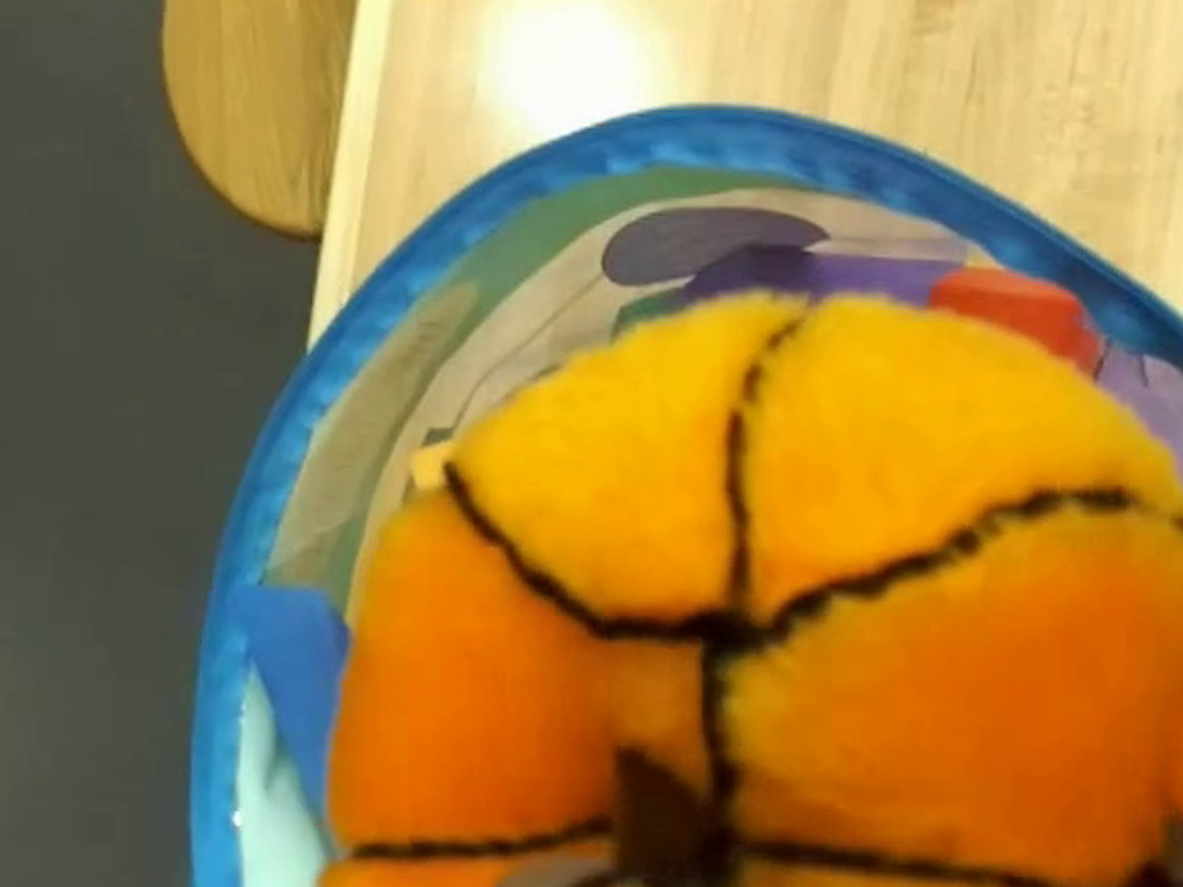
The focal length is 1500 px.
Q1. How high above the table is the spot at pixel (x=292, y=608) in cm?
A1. It's 26.2cm up.

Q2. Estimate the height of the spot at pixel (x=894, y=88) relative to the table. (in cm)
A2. Its height is 0.0cm.

